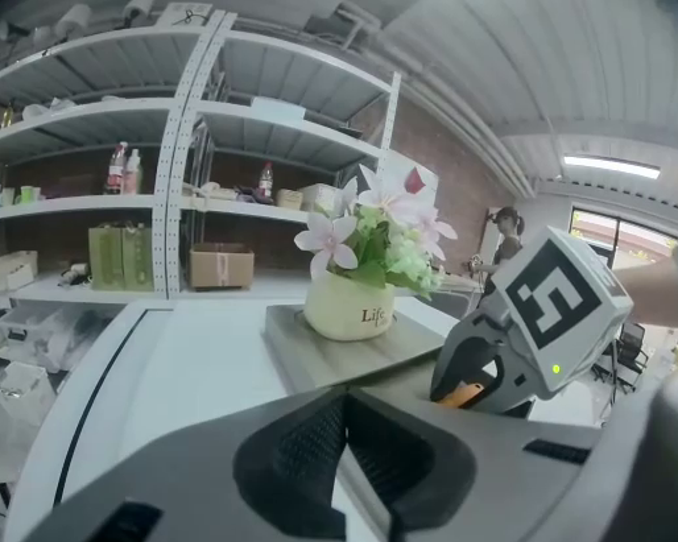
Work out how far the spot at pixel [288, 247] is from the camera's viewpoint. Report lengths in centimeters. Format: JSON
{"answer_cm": 158.7}

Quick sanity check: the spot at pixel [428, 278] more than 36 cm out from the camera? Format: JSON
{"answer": false}

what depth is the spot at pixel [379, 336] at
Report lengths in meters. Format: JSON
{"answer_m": 0.260}

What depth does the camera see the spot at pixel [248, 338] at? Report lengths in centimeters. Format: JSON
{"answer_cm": 28.6}

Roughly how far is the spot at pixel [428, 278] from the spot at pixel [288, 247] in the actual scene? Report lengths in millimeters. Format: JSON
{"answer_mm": 1486}

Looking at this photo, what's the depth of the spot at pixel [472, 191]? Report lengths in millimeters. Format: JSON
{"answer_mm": 2413}

